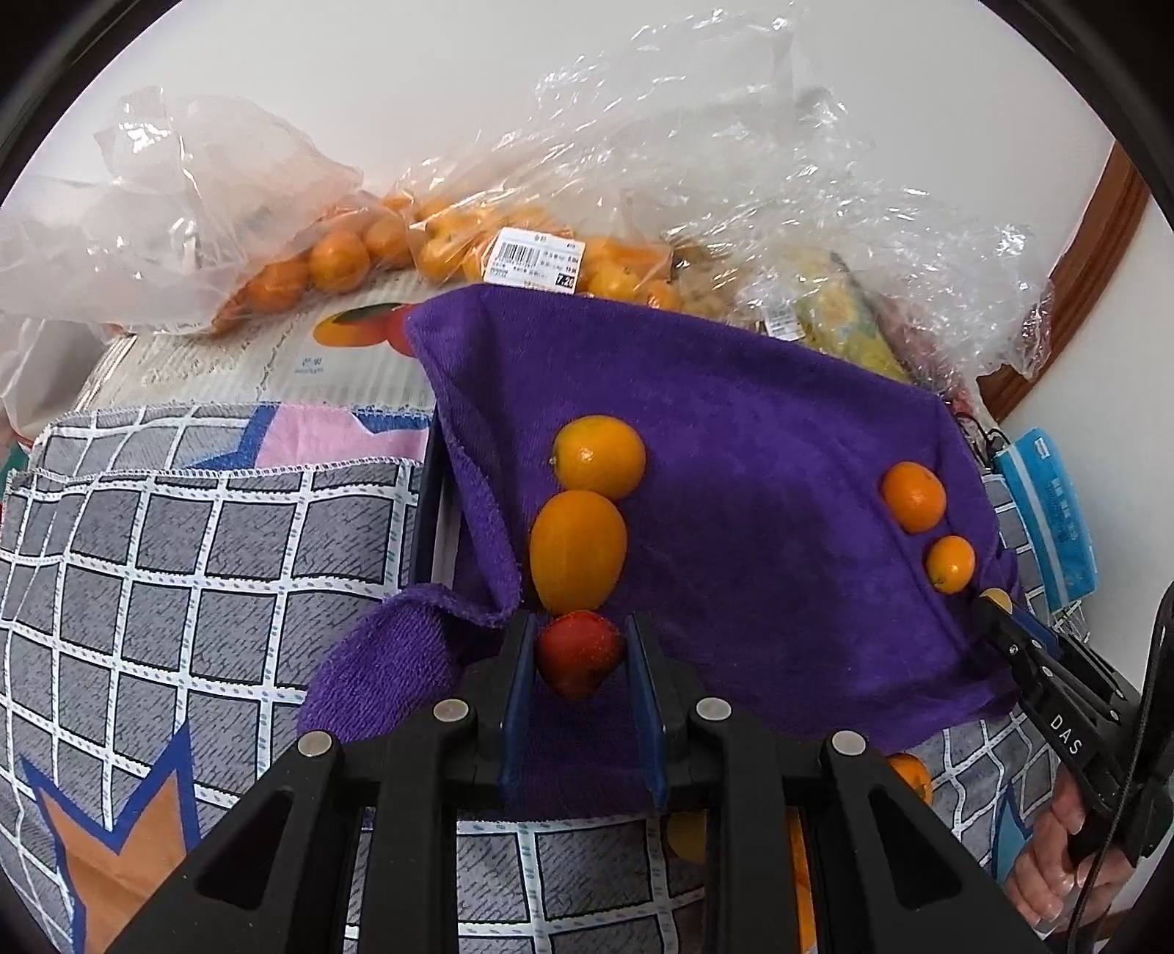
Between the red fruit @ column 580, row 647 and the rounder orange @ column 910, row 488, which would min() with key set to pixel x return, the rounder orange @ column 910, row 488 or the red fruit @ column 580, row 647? The red fruit
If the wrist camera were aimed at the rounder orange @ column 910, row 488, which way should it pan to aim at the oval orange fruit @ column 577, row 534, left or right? Left
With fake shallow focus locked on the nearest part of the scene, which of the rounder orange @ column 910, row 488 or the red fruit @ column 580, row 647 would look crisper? The red fruit
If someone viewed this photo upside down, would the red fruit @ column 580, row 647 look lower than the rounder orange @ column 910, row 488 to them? No
